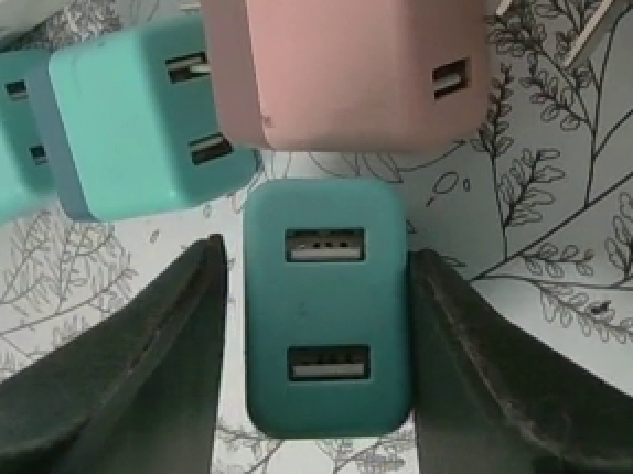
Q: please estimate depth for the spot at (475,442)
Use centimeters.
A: 8.2 centimeters.
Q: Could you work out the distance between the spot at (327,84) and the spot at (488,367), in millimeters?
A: 64 millimeters or so.
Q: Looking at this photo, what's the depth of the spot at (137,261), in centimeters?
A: The spot at (137,261) sits about 24.3 centimeters away.
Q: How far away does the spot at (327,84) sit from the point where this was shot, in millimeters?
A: Depth: 141 millimeters.
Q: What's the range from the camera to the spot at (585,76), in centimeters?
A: Approximately 13.9 centimeters.
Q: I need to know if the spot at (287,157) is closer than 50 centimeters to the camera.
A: yes
